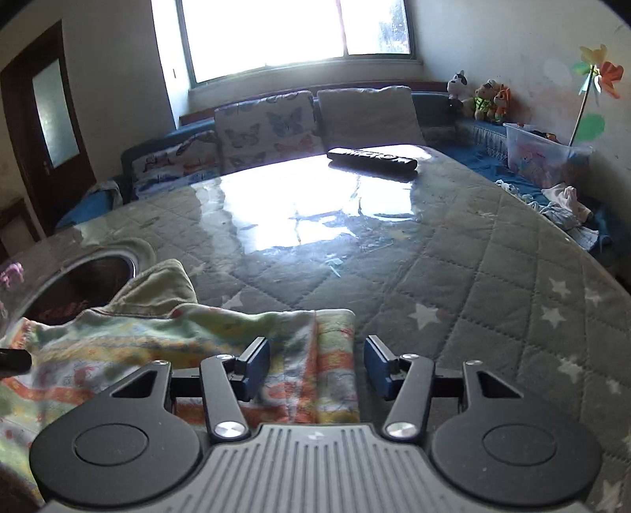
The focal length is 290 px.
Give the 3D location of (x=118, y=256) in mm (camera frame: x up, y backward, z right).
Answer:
(23, -340, -272)

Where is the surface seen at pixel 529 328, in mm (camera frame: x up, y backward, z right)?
(-38, -159, 146)

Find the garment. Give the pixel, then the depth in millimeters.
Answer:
(197, 339), 150 millimeters

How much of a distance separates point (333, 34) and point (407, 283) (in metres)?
2.747

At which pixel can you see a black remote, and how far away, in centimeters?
(373,158), 43.7 centimeters

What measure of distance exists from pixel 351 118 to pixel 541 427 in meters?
1.791

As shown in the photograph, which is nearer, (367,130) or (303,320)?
(303,320)

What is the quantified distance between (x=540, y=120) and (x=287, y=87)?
192.2 centimetres

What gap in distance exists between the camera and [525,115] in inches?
45.74

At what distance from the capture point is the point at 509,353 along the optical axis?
14.9cm

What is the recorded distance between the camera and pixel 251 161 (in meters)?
1.585

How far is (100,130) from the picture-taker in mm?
1504

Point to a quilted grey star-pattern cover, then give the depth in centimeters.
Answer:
[473, 296], 19.3 centimeters

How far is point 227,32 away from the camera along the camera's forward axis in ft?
6.004

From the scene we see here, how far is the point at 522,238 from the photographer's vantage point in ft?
0.789

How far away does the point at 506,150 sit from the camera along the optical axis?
1.208m

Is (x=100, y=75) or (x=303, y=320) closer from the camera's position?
(x=303, y=320)

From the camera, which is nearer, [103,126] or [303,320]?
[303,320]

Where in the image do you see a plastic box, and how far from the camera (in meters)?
[544,158], 0.906 meters

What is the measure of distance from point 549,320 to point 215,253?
308mm

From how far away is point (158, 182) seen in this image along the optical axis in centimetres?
150.8
